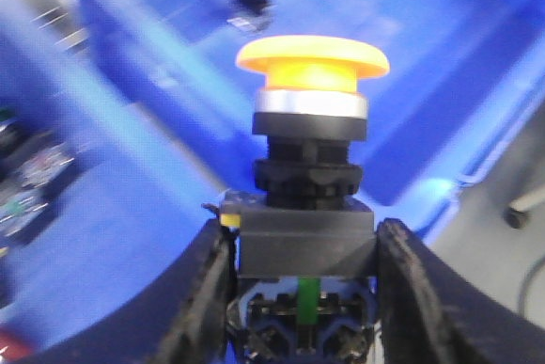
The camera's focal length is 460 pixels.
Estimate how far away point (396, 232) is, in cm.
11.1
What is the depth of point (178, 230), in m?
0.309
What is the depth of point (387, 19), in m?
0.532
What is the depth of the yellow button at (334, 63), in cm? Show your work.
Actual size ≈ 3.8 cm
Edge pixels: (237, 60), (389, 66)
Apparent size = √((389 - 237)² + (66 - 60)²) = 152 px
Distance from the camera = focal length · actual size / apparent size = 460 · 3.8 / 152 = 11.5 cm
